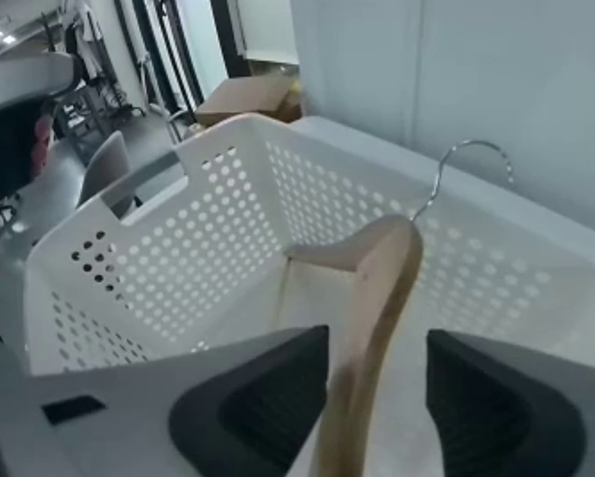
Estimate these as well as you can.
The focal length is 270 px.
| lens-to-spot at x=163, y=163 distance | 25.6 centimeters |
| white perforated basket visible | YES |
